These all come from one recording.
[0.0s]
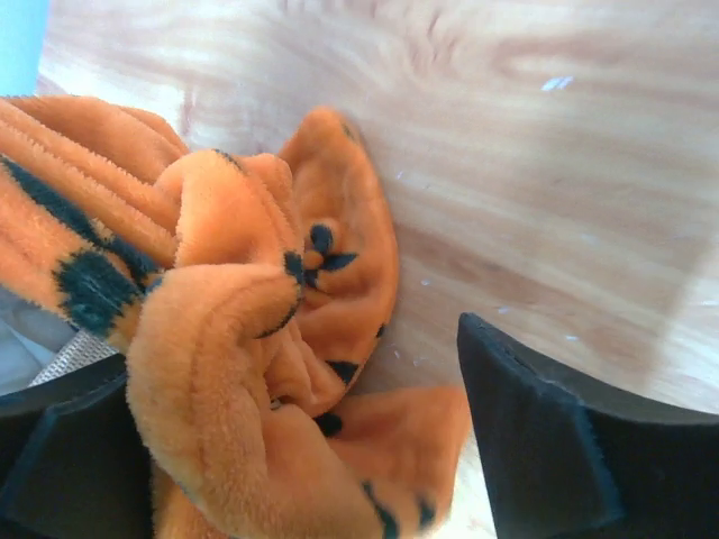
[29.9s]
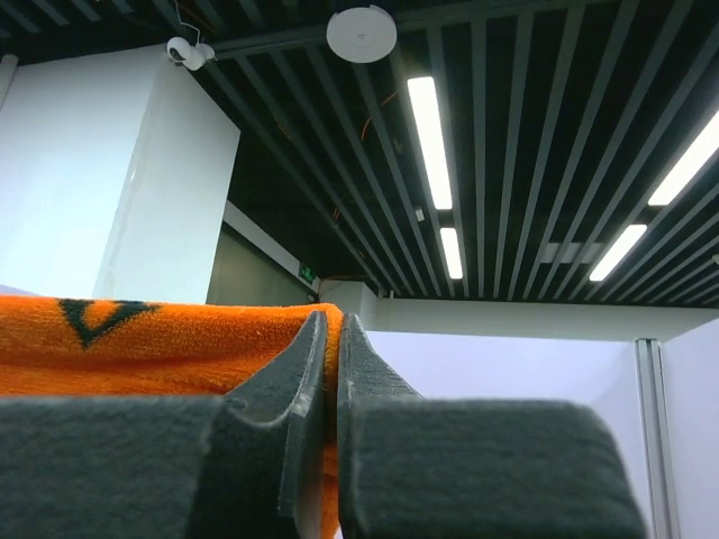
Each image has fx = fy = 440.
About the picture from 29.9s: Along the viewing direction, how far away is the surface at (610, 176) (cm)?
around 240.5cm
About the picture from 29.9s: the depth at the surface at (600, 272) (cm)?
around 346.1cm
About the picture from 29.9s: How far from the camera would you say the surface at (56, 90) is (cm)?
around 173.1cm
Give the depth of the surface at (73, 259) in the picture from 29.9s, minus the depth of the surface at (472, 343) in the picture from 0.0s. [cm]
128.0cm
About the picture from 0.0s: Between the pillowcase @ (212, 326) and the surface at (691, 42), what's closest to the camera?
the pillowcase @ (212, 326)
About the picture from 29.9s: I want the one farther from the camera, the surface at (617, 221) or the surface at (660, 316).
the surface at (660, 316)
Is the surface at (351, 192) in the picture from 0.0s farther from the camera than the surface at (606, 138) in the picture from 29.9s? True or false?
false
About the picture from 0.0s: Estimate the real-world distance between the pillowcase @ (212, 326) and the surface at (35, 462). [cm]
around 3.3cm
